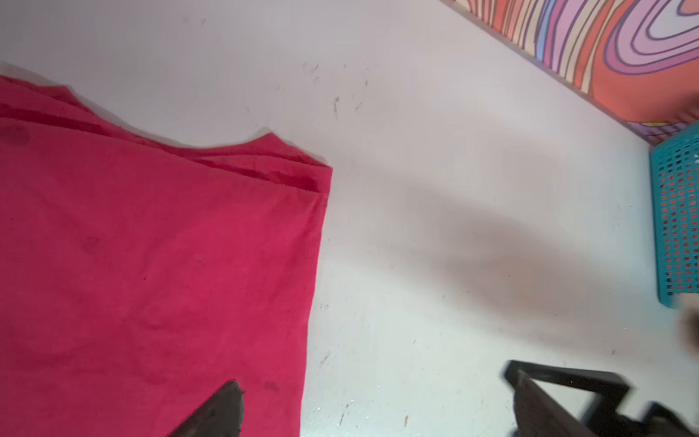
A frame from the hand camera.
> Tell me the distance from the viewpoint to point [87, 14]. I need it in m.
around 0.270m
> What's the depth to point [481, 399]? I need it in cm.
around 31.7cm
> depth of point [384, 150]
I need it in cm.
around 33.6cm
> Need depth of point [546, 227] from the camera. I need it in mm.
around 398mm
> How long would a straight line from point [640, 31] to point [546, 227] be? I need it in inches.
around 12.1in
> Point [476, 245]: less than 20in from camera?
yep
